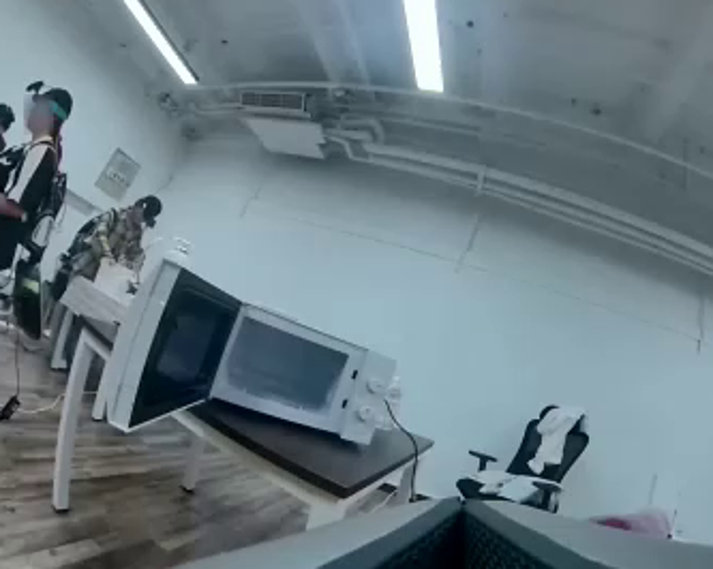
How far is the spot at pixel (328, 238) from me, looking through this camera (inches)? 135.3 inches
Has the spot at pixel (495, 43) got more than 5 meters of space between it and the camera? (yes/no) no
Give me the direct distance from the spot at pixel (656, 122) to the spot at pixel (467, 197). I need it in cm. 194.7 centimeters
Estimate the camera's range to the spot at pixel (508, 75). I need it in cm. 250.3 centimeters
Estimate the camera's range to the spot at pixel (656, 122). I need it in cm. 195.7 centimeters
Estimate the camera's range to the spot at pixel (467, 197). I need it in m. 3.089 meters
